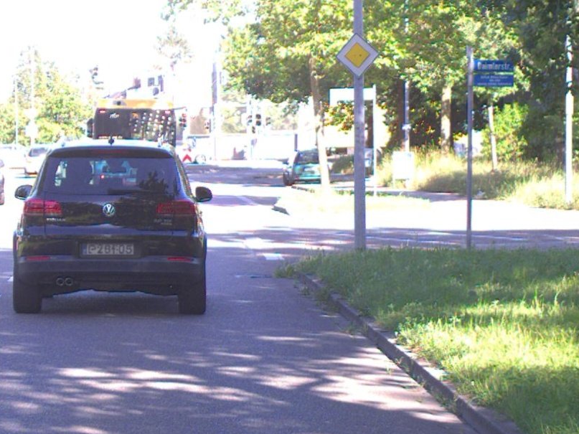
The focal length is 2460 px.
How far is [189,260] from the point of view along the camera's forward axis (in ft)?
72.0

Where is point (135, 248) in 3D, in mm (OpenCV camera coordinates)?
(-1397, 282, 22240)

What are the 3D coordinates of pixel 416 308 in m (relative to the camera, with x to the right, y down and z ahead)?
(1.09, 0.78, 21.13)

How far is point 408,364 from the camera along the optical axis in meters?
18.2

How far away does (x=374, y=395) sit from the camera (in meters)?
15.9

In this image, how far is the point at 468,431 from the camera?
14.0 meters

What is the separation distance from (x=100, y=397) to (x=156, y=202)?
6849 mm

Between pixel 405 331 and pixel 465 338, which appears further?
pixel 405 331

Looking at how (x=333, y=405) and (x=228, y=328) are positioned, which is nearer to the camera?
(x=333, y=405)

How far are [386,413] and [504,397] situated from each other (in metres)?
0.86

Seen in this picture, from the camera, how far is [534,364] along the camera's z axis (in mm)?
15435

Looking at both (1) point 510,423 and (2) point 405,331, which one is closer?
(1) point 510,423

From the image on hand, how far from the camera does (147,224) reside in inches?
875

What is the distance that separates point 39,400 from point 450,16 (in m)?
48.0

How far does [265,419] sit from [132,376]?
275 centimetres

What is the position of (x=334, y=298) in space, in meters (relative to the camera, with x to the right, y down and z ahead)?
(0.48, 0.86, 26.18)

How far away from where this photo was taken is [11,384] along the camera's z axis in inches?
646

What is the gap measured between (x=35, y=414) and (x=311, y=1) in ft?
152

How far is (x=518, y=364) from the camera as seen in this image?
15.4 meters

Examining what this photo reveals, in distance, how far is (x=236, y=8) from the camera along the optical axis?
6113cm

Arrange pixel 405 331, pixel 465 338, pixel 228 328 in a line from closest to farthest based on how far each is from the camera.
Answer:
pixel 465 338 → pixel 405 331 → pixel 228 328

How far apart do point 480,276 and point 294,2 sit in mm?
38519

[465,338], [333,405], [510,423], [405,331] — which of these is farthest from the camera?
[405,331]
